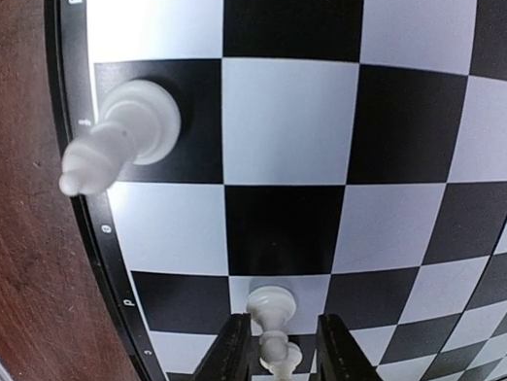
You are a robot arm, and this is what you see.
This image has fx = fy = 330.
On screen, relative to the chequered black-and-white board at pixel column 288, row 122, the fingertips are lower.
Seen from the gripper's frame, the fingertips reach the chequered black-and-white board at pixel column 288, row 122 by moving 1 millimeter right, 63 millimeters up and 11 millimeters forward.
